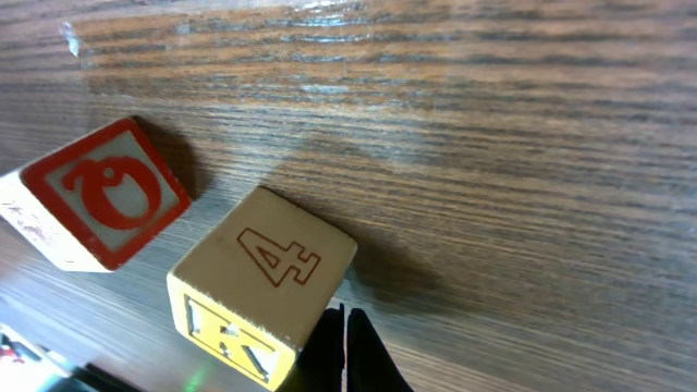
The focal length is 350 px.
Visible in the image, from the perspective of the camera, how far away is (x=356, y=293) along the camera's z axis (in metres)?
0.10

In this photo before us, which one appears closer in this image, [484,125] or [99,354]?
[484,125]

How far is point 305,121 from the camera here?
2.78 inches

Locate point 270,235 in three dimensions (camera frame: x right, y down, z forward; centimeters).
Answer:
(-1.7, 0.9, 8.0)

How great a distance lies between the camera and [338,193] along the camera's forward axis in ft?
0.26

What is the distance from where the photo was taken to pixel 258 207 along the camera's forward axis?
0.08 metres

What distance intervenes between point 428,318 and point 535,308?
27mm

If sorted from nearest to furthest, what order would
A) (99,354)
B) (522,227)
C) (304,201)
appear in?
(522,227) < (304,201) < (99,354)

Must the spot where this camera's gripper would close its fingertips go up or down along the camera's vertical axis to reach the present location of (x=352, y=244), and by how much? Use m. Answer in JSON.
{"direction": "up", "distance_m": 0.023}

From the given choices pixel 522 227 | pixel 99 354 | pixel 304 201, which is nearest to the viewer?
pixel 522 227

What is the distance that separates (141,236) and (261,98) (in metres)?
0.05

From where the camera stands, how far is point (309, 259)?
0.257 ft

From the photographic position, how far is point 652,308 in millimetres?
63

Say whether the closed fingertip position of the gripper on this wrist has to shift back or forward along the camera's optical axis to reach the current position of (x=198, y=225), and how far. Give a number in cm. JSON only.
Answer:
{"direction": "forward", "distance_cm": 1.8}

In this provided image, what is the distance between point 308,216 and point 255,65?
3.6 cm

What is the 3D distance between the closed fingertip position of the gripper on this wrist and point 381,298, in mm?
12

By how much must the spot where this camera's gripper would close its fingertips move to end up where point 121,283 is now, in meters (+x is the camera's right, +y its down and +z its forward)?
(-0.116, 0.011, 0.087)

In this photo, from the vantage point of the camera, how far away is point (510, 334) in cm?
8.2

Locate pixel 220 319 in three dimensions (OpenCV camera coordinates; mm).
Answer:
(-25, 25, 71)

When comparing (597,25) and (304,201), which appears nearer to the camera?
(597,25)

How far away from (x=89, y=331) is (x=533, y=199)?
0.36 meters

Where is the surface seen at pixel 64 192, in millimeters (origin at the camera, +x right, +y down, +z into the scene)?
(-63, -1, 78)

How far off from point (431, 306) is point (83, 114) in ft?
0.37

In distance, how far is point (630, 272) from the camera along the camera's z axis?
0.06 metres

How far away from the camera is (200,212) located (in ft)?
0.35

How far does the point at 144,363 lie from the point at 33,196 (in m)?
0.26

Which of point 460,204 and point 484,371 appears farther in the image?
point 484,371
